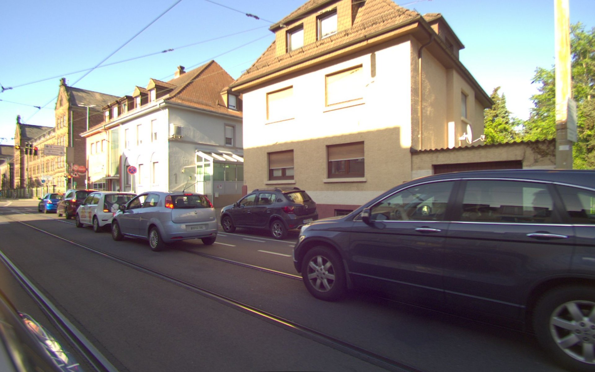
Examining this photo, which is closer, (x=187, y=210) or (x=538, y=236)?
(x=538, y=236)

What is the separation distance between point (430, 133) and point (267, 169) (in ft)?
24.8

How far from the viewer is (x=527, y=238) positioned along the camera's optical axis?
8.63 feet

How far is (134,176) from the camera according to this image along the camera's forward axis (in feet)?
85.4

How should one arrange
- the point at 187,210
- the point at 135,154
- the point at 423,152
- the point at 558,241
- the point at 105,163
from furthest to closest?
the point at 105,163 > the point at 135,154 > the point at 423,152 > the point at 187,210 > the point at 558,241

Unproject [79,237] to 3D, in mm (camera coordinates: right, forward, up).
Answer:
(-6830, 9874, -1621)

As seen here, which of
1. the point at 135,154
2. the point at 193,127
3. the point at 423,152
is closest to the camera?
the point at 423,152

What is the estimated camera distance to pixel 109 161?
97.6 ft

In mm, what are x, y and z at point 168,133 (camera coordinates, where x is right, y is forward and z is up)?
(-8998, 22389, 3645)

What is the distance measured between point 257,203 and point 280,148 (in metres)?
4.74

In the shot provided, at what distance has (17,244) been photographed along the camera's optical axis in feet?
28.6

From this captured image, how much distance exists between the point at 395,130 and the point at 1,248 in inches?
489

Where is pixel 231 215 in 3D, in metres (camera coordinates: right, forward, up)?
(-2.24, 11.31, -1.08)

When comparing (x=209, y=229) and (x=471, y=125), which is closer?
(x=209, y=229)

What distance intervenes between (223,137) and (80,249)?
1892 centimetres

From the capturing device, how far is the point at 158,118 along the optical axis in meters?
23.3

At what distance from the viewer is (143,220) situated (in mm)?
7830

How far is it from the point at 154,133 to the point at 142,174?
3.76 meters

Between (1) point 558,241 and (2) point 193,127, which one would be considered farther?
(2) point 193,127

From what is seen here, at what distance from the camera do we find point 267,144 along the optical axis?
15404mm

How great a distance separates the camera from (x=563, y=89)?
7.76 metres

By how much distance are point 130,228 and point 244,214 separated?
3669 mm

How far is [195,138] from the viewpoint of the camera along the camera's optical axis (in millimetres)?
24033
